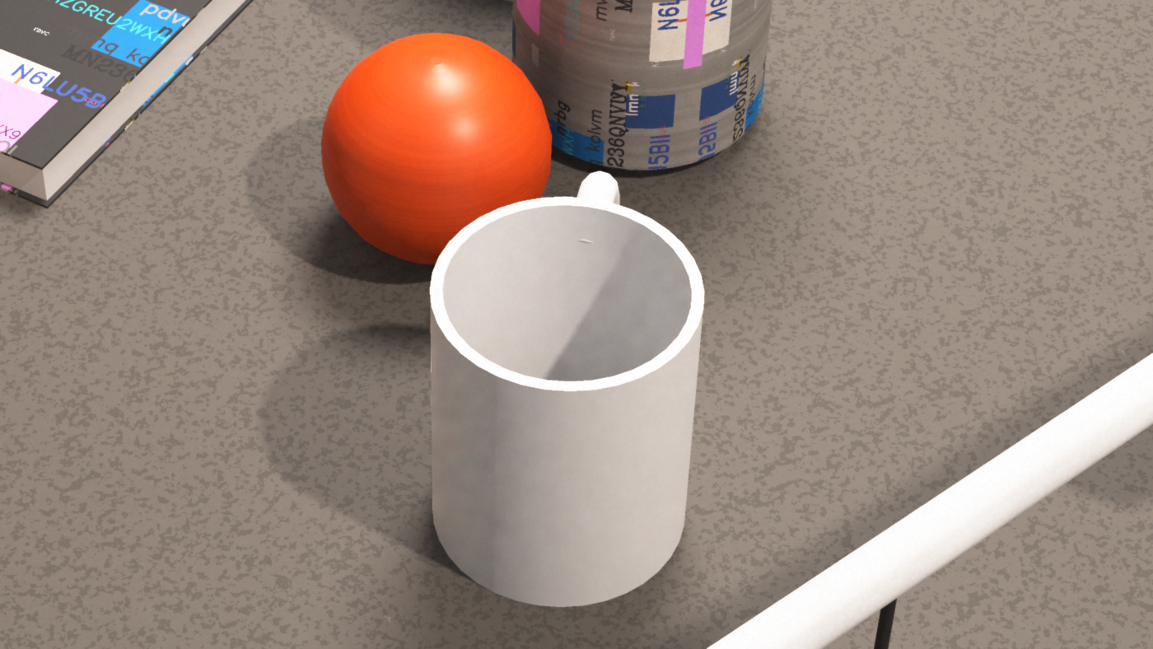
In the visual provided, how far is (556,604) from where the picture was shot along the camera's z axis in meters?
0.738

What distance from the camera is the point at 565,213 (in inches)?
28.62

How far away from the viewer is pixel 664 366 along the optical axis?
68.7 centimetres

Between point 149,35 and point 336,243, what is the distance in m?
0.097

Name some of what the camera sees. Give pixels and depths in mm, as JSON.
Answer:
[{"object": "ball", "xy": [432, 142], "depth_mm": 779}]

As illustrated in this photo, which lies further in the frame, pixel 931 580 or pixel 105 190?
pixel 105 190

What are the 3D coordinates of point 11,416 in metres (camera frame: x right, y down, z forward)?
(-0.157, 0.025, 0.780)

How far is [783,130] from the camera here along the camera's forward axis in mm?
873

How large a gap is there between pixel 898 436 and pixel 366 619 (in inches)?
6.31

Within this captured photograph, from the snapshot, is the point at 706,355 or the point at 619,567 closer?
the point at 619,567

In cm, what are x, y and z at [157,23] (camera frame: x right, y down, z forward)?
(-13.0, -9.4, 87.4)

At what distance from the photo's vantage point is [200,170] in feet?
2.797

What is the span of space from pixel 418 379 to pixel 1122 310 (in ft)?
0.680

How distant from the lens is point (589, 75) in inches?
32.57

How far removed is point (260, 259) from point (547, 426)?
0.551 feet

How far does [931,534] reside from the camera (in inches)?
19.44

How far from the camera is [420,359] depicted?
2.624ft

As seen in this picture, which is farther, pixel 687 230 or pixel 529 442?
pixel 687 230
